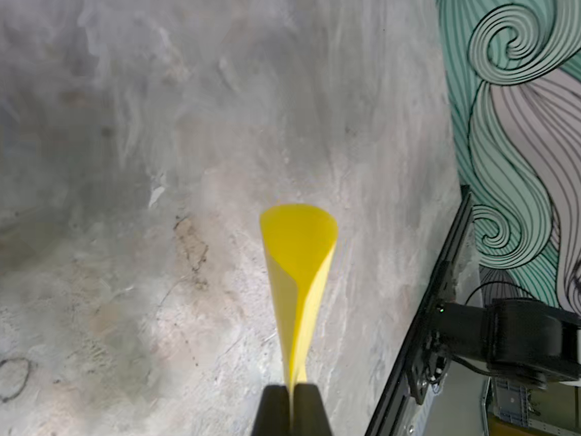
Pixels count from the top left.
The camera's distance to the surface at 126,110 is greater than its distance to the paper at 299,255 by six centimetres.
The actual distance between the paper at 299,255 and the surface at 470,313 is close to forty-three centimetres.
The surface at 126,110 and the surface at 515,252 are seventy-seven centimetres apart.
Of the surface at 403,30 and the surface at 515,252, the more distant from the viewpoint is the surface at 515,252.
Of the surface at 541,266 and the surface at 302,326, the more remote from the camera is the surface at 541,266.
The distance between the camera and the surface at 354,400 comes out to thirty-two centimetres.
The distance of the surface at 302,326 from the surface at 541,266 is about seventy-eight centimetres.
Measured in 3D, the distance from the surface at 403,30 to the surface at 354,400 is thirty-nine centimetres.
